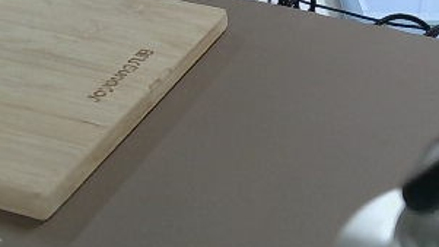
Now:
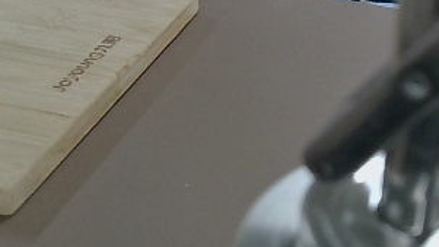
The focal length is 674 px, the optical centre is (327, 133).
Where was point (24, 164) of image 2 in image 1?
[60, 171]
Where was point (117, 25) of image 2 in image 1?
[149, 39]
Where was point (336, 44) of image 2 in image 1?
[360, 67]
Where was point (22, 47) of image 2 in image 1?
[58, 56]
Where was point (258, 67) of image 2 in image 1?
[285, 87]
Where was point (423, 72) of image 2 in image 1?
out of view
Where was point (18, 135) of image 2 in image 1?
[54, 142]
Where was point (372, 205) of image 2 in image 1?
out of view
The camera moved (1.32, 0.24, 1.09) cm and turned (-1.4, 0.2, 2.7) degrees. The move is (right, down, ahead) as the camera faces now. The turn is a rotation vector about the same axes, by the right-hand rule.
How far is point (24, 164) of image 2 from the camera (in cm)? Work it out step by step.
Match in image 1: (60, 171)
Lens distortion: small
Corrected for the turn = (60, 171) rotated by (1.4, -0.2, -2.7) degrees = (59, 167)
Disparity in x = 59 - 24 = 35 px
Pixels from centre = 59 - 327 = -268 px
Depth = (focal length * move right - pixels from centre * move ahead) / disparity = (674 * 1.32 - (-268) * 1.09) / 35 = (889.68 - (-292.12)) / 35 = 1181.8 / 35 = 33.8 cm
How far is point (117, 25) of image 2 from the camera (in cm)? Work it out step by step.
Match in image 1: (149, 39)
Lens distortion: small
Corrected for the turn = (149, 39) rotated by (1.4, -0.2, -2.7) degrees = (141, 31)
Disparity in x = 141 - 117 = 24 px
Pixels from centre = 141 - 327 = -186 px
Depth = (focal length * move right - pixels from centre * move ahead) / disparity = (674 * 1.32 - (-186) * 1.09) / 24 = (889.68 - (-202.74)) / 24 = 1092.42 / 24 = 45.5 cm
